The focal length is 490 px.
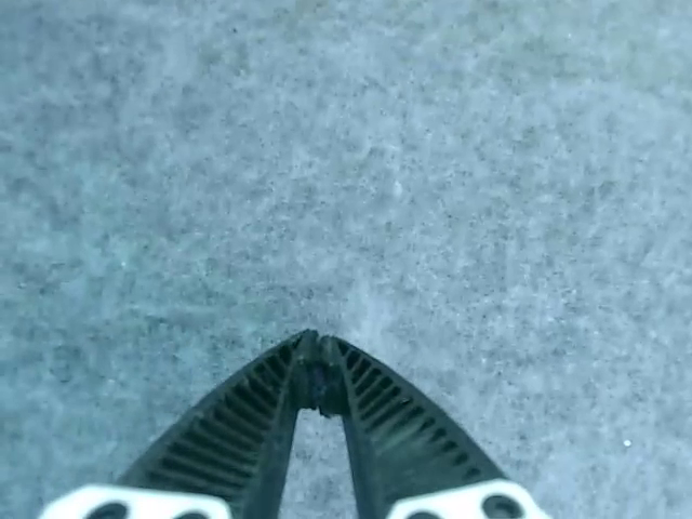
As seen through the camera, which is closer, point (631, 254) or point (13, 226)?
point (13, 226)

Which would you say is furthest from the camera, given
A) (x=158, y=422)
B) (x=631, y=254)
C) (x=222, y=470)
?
(x=631, y=254)

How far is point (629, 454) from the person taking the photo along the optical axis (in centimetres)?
14.7

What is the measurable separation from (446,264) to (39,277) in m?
0.115

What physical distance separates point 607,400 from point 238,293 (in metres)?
0.115

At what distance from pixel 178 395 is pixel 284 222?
5.6 cm

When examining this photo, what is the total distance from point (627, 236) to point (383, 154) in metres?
0.083

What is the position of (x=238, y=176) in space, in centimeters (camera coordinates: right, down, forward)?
(-3.6, -2.5, 14.4)

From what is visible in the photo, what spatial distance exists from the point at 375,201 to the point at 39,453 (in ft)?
0.374

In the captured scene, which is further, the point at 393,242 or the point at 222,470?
the point at 393,242

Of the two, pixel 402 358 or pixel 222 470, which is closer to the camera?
pixel 222 470

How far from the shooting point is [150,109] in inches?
5.70

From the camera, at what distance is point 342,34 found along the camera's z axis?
0.514 feet

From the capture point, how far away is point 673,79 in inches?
6.68

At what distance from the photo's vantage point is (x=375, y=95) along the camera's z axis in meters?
0.154

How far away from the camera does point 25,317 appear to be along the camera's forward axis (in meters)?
0.132

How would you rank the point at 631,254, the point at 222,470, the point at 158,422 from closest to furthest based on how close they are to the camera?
the point at 222,470 < the point at 158,422 < the point at 631,254

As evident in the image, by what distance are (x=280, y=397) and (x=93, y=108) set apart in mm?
104

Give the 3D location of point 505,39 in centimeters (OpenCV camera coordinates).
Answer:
(4.9, -7.4, 16.4)

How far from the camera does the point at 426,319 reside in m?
0.146

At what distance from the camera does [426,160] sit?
0.153 m

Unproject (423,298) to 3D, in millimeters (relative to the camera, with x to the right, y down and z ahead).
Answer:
(20, 12, 147)

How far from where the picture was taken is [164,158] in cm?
14.3
